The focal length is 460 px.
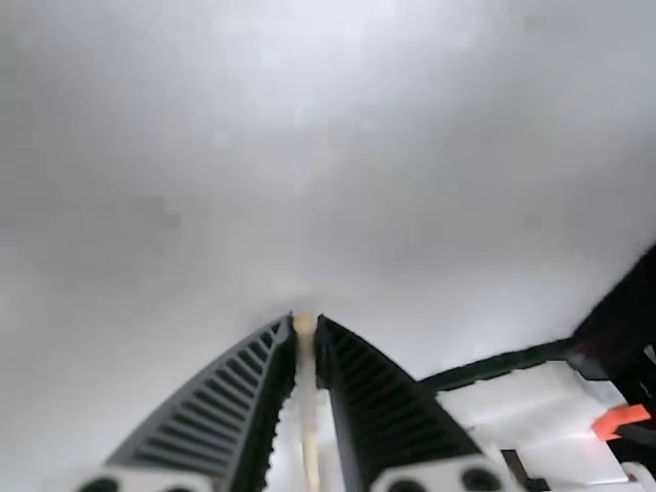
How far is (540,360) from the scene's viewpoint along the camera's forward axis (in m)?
0.18

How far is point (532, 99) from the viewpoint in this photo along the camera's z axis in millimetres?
110

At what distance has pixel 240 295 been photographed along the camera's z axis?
137 millimetres

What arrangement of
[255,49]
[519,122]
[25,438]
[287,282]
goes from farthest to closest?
[25,438], [287,282], [519,122], [255,49]

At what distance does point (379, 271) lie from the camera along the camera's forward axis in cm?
14.1

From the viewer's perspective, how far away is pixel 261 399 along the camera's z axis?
9.6 cm

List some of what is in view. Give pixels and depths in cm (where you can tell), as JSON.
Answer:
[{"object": "white table", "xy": [328, 154], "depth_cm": 11.0}, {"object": "single wooden chopstick", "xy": [305, 424]}]

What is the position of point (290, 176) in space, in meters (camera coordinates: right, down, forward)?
(-0.009, -0.017, 0.113)

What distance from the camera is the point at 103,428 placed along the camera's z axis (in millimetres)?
170

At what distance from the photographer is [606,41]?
0.10 metres

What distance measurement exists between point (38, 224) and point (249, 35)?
0.219ft

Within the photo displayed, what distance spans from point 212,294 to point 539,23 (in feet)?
0.35

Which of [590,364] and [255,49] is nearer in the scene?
[255,49]

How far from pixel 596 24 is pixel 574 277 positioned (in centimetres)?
8.6

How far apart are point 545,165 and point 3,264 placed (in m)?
0.14

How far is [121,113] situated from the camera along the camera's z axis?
0.10 m

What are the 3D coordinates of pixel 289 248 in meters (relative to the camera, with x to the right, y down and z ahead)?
(-0.011, 0.001, 0.128)

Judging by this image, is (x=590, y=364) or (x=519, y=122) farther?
(x=590, y=364)
